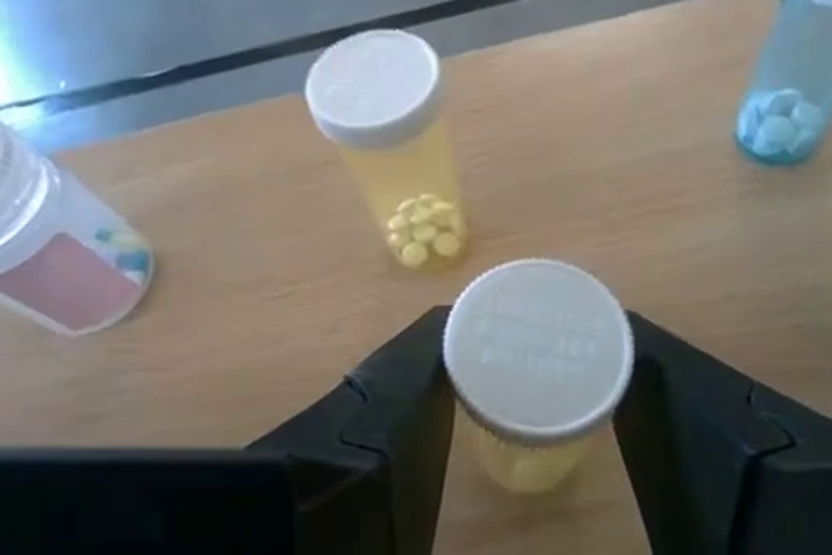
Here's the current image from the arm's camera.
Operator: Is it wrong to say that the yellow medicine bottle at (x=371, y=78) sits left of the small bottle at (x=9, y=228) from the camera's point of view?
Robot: Yes.
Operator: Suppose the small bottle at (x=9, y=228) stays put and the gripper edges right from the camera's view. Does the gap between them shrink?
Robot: No.
